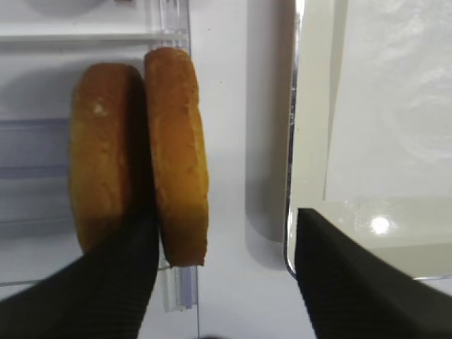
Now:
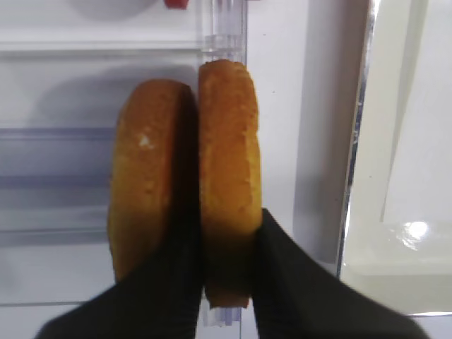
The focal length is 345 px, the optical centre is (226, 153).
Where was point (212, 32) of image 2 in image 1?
[161, 27]
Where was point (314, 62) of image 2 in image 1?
[254, 54]
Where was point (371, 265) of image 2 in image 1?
hidden
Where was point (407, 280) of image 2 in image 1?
hidden
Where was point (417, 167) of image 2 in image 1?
[350, 147]
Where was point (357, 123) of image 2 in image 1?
[292, 107]
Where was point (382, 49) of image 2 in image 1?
[311, 41]
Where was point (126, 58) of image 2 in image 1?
[81, 51]
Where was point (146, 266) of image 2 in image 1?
on the gripper
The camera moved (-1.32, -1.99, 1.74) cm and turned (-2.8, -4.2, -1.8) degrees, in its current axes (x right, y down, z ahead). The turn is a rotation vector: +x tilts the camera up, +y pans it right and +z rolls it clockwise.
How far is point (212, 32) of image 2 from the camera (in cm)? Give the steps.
Match in image 1: (161, 27)
Lens distortion: small
Without the rotation = (161, 27) rotated by (2.8, 4.2, 1.8) degrees = (190, 7)
Parallax in y = 7 - 32 = -25 px
Pixels from centre = 7 - 153 = -146 px
Depth = (focal length × move down - pixels from centre × move ahead) / parallax = (345 × (-1.99) - (-146) × 1.74) / (-25) = (-686.55 - (-254.04)) / (-25) = -432.51 / (-25) = 17.3 cm
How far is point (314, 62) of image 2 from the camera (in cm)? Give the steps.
Match in image 1: (254, 54)
Lens distortion: small
Without the rotation = (254, 54) rotated by (2.8, 4.2, 1.8) degrees = (284, 36)
Parallax in x = 284 - 314 = -30 px
Pixels from centre = 284 - 226 = 58 px
Depth = (focal length × move right - pixels from centre × move ahead) / parallax = (345 × (-1.32) - 58 × 1.74) / (-30) = (-455.4 - 100.92) / (-30) = -556.32 / (-30) = 18.5 cm
